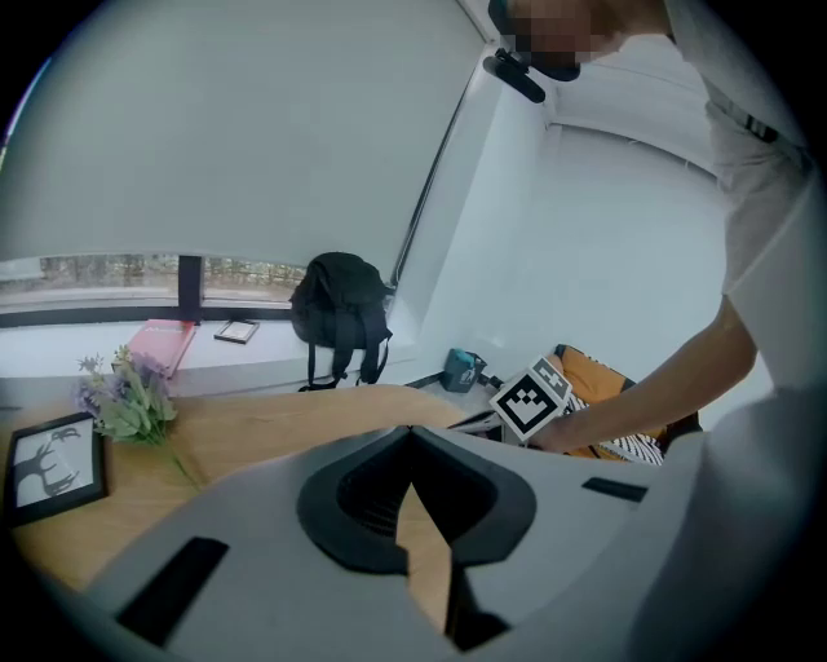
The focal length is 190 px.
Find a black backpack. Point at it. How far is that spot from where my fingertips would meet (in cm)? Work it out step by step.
Where the fingertips would meet: pixel (420, 425), depth ≈ 11.0 cm
Black backpack: pixel (337, 301), depth ≈ 64.3 cm
Forward = object depth - fingertip depth = 64.3 - 11.0 = 53.3 cm
Right of the fingertips ≈ -24.7 cm
Down from the fingertips ≈ -17.0 cm
Total distance = √(forward² + right² + down²) = √(53.3² + (-24.7)² + (-17.0)²) = 61.2 cm
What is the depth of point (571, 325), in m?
1.277
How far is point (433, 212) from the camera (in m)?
0.886
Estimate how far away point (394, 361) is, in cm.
94.3
